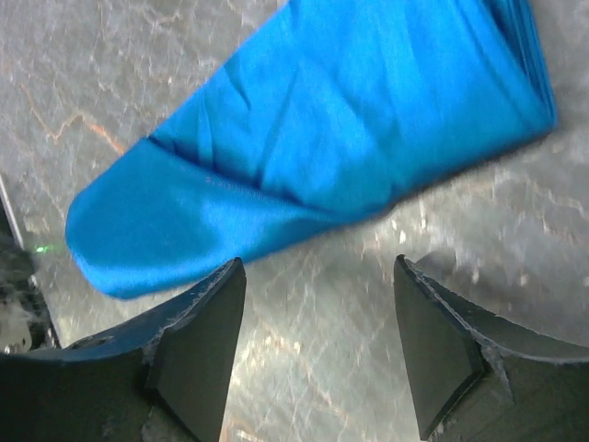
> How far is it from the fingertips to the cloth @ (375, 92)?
6.8 cm
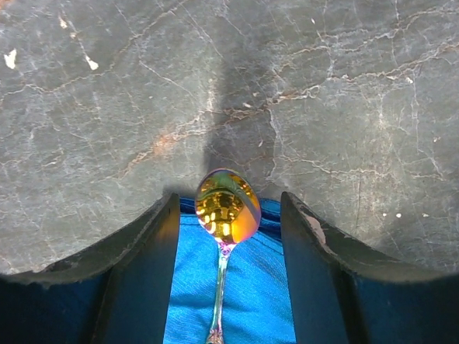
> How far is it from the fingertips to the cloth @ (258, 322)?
9.4 cm
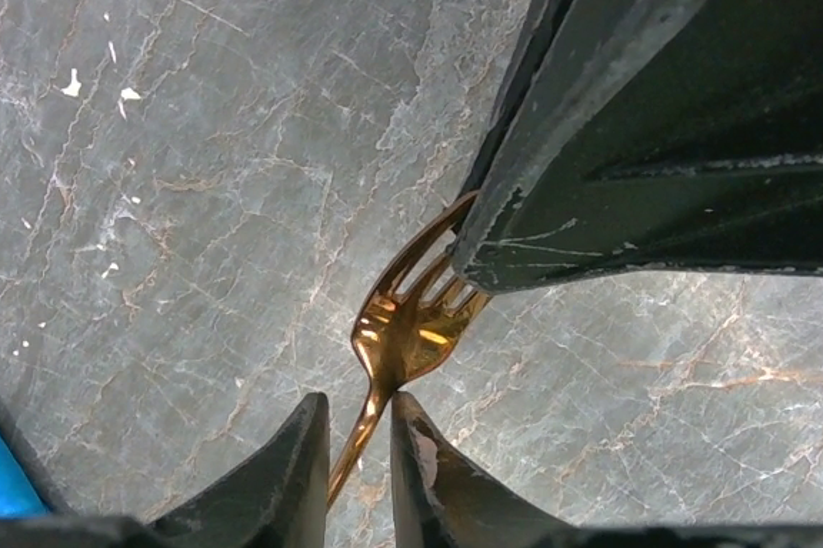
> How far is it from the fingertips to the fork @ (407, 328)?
2.7 cm
